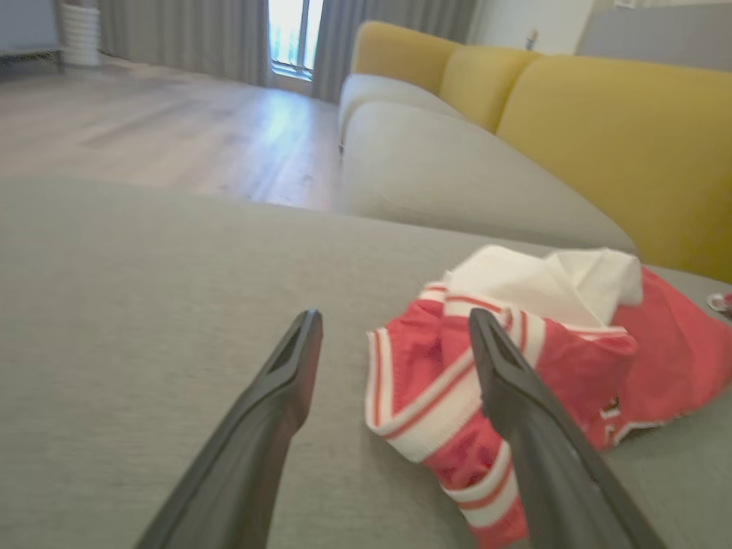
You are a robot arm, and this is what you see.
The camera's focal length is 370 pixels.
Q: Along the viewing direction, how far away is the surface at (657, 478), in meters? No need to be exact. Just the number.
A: 0.19
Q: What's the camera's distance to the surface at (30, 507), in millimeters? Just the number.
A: 136
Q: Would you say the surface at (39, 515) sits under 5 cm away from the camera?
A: No.
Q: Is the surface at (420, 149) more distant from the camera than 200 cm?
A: No.
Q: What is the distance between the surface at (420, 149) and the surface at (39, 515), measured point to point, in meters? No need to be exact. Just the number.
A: 0.84
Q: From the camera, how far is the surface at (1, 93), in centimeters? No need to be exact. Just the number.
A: 178
